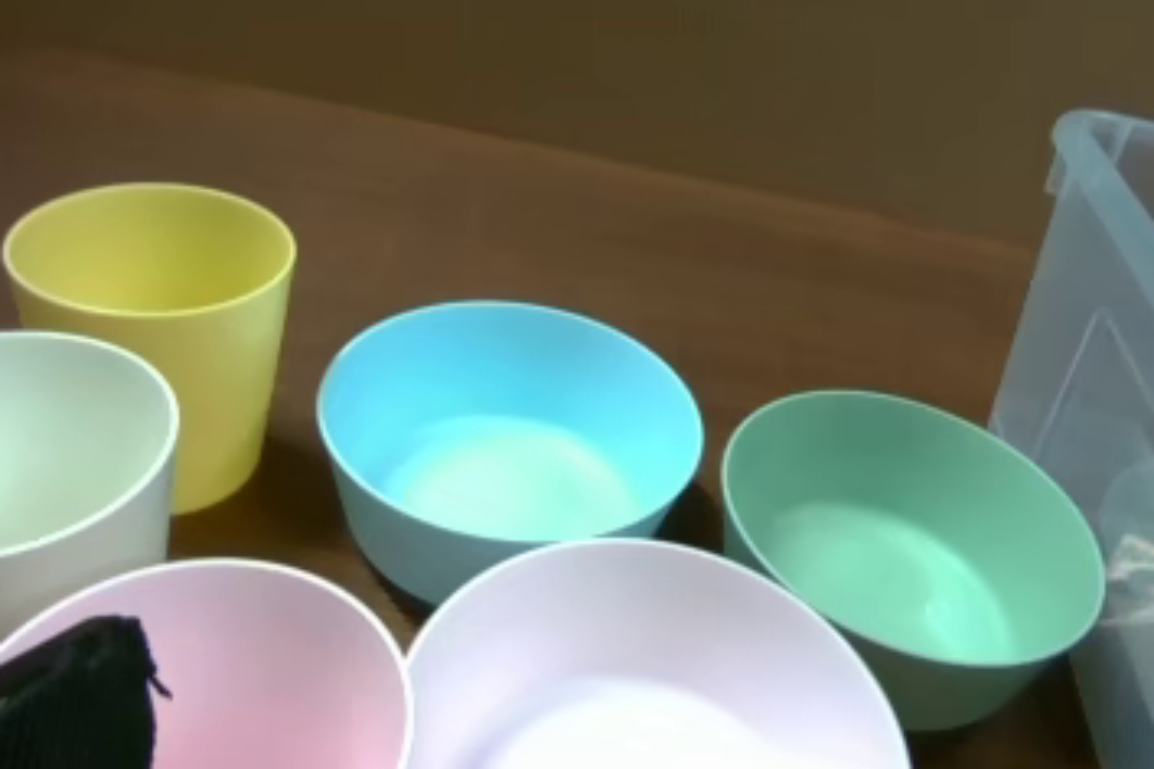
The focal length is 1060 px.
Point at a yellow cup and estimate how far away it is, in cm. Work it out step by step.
Pixel: (148, 262)
Edges: (87, 191), (265, 411)
Apparent size = sqrt((265 - 87)^2 + (411 - 191)^2) = 283 px
True size: about 8.5 cm
Distance = focal length * true size / apparent size = 1060 * 8.5 / 283 = 31.8 cm
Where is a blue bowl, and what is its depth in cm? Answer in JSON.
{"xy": [510, 421], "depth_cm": 38.8}
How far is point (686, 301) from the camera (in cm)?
50.1
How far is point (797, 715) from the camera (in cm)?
27.4
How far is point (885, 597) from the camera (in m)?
0.352
